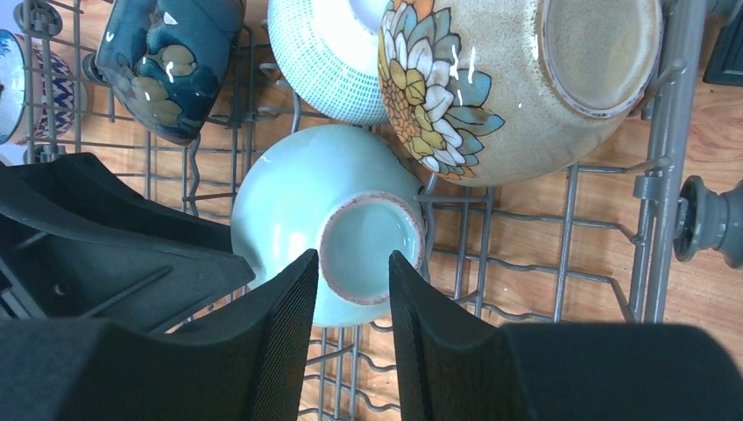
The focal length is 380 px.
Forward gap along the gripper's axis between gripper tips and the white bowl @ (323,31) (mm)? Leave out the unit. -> 97
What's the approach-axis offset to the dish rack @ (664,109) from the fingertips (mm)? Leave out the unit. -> 18
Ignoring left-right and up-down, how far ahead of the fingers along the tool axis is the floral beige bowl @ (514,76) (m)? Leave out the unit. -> 0.031
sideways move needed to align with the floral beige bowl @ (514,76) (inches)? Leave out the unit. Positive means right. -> 2.1
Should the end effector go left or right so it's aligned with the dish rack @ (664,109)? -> right
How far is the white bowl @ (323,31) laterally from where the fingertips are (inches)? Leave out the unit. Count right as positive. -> -0.6
